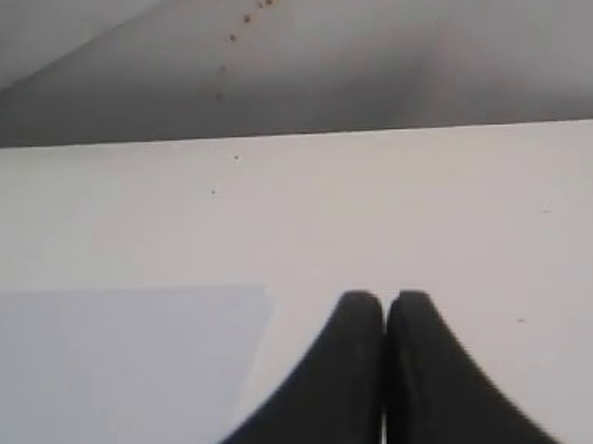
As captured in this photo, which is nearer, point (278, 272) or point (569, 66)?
point (278, 272)

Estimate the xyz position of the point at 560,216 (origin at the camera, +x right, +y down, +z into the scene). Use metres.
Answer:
(0.182, -0.003, 0.532)

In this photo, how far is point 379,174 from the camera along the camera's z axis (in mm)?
615

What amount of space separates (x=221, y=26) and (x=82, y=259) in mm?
245

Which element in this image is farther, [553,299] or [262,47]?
[262,47]

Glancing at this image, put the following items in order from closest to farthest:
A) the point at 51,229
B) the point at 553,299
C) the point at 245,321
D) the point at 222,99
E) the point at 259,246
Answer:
the point at 553,299 < the point at 245,321 < the point at 259,246 < the point at 51,229 < the point at 222,99

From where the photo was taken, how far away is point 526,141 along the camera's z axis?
0.614 m

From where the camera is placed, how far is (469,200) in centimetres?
56.7

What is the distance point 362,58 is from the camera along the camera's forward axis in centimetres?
69.6

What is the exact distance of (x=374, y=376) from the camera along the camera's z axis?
0.093m

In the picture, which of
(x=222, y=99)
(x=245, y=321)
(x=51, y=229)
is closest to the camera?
(x=245, y=321)

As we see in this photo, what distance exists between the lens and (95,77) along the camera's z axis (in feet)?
2.550

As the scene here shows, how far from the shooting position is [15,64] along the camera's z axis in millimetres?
783

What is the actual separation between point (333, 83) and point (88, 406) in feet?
1.204

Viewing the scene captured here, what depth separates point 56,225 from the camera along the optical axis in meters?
0.644

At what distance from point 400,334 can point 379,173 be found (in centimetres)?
52.2

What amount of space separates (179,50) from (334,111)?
0.503 ft

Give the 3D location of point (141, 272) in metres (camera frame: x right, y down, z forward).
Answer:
(-0.109, 0.035, 0.576)

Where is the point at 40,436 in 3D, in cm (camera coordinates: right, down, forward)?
(-14.2, 12.0, 47.3)

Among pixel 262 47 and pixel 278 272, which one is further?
pixel 262 47

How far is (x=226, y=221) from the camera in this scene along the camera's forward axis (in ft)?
1.988

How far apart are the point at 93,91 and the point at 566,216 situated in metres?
0.480

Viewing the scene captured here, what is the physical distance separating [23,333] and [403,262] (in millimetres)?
255
